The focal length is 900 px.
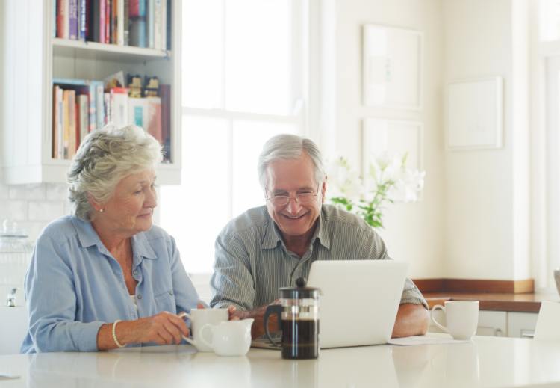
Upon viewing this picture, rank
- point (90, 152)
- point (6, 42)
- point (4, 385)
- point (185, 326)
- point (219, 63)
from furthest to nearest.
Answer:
1. point (219, 63)
2. point (6, 42)
3. point (90, 152)
4. point (185, 326)
5. point (4, 385)

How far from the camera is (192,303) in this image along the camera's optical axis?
300cm

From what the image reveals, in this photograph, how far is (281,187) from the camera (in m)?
2.91

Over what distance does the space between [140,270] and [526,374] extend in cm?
135

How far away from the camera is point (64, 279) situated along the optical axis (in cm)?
264

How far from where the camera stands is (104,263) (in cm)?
279

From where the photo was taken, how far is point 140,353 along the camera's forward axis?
7.86ft

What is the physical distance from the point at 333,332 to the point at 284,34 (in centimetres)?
291

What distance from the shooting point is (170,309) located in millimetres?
2932

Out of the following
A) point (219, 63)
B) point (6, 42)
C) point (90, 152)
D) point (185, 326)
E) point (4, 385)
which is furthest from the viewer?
point (219, 63)

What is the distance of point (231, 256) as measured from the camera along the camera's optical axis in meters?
2.89

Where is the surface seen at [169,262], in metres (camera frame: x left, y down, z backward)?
(0.37, 0.23, -2.99)

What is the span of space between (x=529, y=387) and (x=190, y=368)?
0.75 meters

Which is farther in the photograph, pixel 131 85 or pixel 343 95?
pixel 343 95

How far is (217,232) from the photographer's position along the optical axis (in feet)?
15.4

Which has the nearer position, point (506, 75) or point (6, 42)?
point (6, 42)

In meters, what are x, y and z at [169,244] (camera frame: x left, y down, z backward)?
(0.37, 0.17, -3.05)

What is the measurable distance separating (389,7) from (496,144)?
1.02 m

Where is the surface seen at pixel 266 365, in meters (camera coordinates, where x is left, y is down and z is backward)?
(0.03, 0.40, -2.12)

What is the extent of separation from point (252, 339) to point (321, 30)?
112 inches

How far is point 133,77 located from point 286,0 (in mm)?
1277

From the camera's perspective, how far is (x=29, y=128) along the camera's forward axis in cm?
376

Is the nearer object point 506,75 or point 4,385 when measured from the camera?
point 4,385
